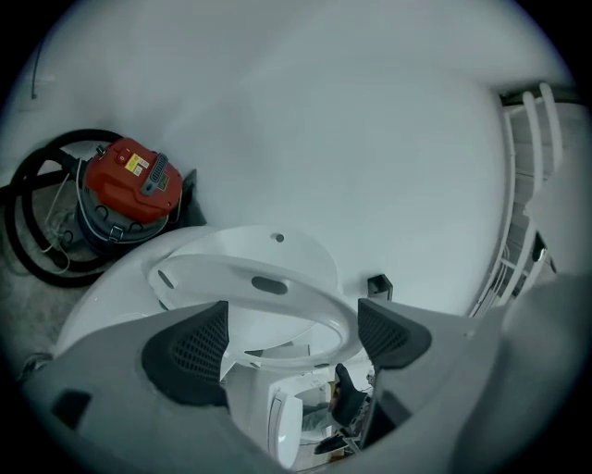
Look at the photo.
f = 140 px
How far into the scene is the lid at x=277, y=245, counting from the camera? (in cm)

26.6 cm

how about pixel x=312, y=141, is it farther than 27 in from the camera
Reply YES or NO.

NO

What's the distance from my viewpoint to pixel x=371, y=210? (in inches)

22.4 in

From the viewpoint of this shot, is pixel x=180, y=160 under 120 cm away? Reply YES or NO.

YES

